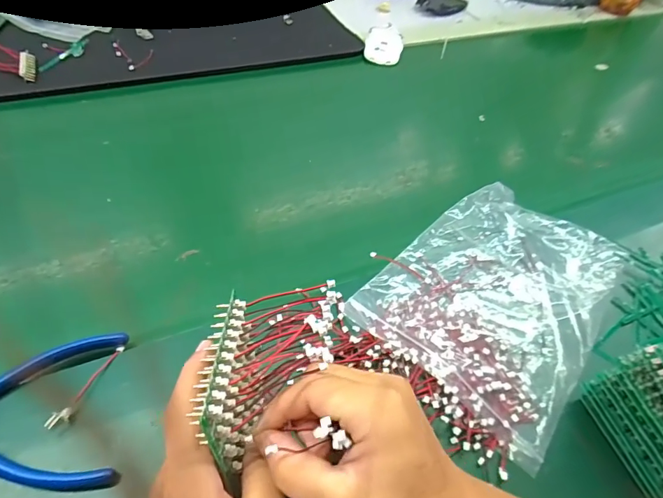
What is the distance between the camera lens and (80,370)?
0.320m

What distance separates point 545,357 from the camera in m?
0.354

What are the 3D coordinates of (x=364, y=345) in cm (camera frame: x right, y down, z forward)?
(2.5, 7.4, 33.3)

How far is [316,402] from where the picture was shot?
217 millimetres

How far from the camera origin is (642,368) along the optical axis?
0.287 metres

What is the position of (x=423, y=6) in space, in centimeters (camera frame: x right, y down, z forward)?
(17.2, -45.4, 81.7)

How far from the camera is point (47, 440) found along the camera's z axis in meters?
0.286

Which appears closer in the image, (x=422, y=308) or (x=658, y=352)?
(x=658, y=352)

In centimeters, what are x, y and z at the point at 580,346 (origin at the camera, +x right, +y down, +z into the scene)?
(20.5, 8.0, 35.9)

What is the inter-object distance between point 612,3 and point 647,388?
90.0 cm

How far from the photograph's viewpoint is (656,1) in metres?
0.916

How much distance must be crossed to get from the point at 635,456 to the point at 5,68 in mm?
765

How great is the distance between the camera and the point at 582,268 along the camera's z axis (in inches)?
16.24

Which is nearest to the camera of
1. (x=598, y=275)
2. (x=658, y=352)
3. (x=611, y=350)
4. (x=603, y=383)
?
(x=658, y=352)

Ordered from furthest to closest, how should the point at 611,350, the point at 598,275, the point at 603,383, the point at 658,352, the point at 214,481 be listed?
the point at 598,275 → the point at 611,350 → the point at 603,383 → the point at 658,352 → the point at 214,481

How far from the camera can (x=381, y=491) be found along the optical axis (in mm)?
199

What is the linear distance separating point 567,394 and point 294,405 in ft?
0.752

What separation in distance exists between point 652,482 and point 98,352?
395 millimetres

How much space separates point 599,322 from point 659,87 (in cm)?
134.0

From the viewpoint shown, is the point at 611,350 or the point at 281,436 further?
the point at 611,350

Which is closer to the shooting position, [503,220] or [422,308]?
[422,308]

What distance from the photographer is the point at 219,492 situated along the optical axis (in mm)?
207

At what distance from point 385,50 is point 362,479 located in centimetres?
64.0
